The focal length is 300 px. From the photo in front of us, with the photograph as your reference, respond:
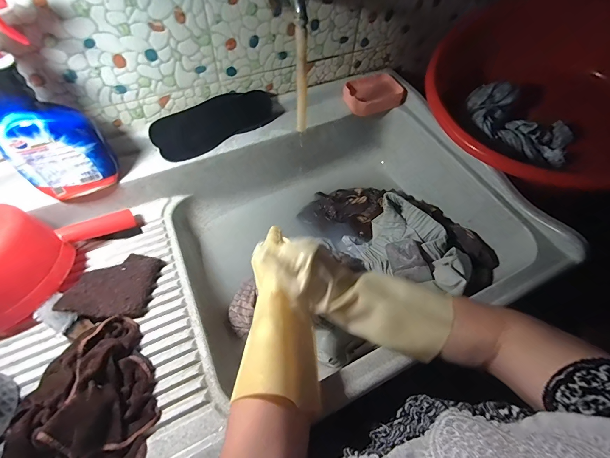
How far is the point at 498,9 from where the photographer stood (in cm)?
80.2

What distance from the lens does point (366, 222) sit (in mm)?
684

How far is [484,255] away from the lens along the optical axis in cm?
56.9

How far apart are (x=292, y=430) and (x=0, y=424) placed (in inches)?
13.89

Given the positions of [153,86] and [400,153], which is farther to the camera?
[400,153]

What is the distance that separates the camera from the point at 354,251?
630 mm

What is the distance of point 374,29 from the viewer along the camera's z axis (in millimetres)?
623

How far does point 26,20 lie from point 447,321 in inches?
25.72

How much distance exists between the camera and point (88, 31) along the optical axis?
426 mm

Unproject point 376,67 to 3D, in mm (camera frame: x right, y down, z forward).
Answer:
(170, -382, 704)

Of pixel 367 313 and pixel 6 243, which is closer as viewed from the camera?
pixel 367 313

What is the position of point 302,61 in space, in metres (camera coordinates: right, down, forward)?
(-0.005, -0.279, 0.497)

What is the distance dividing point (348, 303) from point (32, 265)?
46.6 centimetres

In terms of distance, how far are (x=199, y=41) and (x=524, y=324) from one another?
2.017ft

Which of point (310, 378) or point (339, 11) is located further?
point (339, 11)

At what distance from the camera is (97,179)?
0.51 meters

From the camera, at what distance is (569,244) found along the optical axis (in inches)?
18.75

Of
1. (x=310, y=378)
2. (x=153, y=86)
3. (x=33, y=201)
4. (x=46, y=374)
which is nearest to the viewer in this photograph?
(x=310, y=378)

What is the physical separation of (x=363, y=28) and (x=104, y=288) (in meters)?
0.68

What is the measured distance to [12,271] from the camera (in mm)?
424

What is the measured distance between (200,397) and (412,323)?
285mm

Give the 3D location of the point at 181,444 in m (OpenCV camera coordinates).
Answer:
(-0.146, 0.256, 0.353)

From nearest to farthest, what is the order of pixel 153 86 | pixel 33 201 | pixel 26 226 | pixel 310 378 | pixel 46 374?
1. pixel 310 378
2. pixel 46 374
3. pixel 26 226
4. pixel 153 86
5. pixel 33 201
